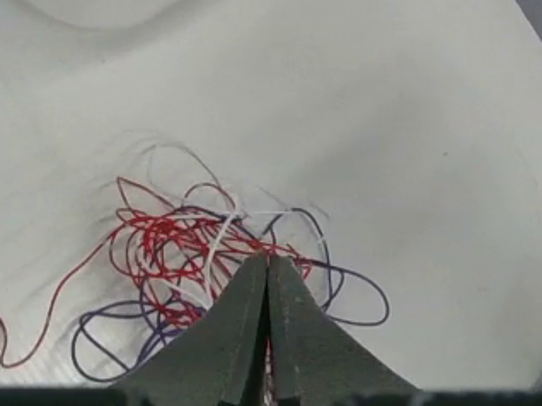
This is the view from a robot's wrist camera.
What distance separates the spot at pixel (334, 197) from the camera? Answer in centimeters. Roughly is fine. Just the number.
47
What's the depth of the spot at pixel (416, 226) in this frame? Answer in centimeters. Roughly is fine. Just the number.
50
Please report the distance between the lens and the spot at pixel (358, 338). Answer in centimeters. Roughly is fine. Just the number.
44
